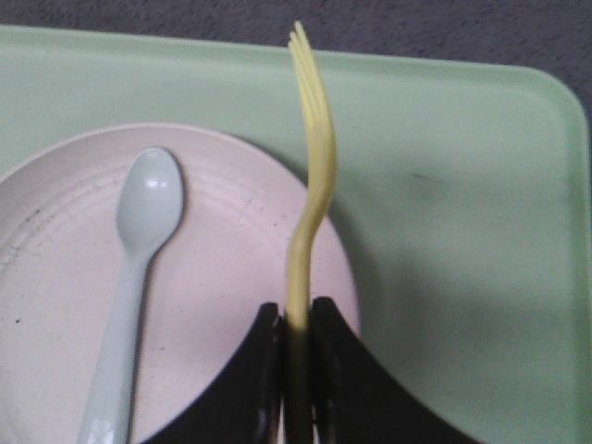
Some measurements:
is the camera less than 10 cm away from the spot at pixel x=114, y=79 No
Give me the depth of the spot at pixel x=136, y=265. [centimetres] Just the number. 22.2
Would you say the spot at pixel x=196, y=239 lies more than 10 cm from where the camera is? Yes
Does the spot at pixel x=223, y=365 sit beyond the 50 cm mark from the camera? No
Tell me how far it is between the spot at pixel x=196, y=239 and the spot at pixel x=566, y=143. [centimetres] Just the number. 19.5
